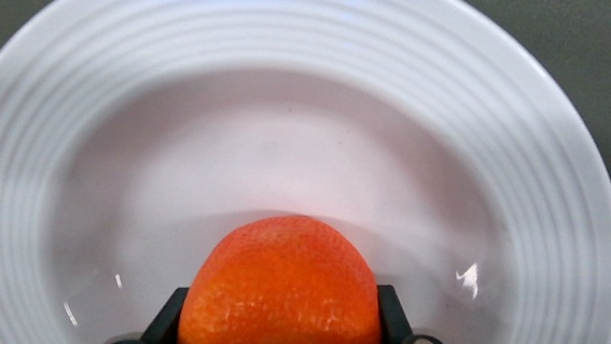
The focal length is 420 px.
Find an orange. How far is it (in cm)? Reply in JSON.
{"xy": [279, 331], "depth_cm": 11.2}
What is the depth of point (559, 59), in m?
0.13
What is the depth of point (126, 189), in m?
0.15
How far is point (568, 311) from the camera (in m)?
0.13
